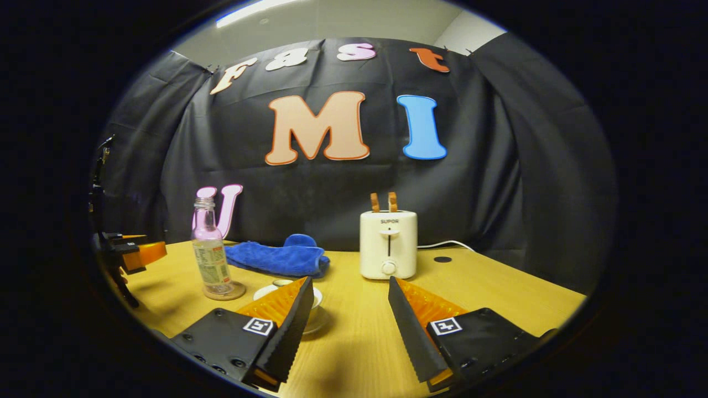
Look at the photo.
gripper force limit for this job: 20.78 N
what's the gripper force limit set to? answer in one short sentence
the gripper force limit is set to 20.78 N.
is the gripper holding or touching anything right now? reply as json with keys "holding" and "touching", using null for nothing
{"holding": null, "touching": null}
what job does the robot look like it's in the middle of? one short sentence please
it looks like a tabletop breakfast task, probably to do with the toast in the toaster.
the depth at the coaster at (224, 291)?
Approximately 0.241 m.
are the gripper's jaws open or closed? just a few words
open, jaws spread apart
depth of pixel (296, 105)
About 0.581 m from the camera.
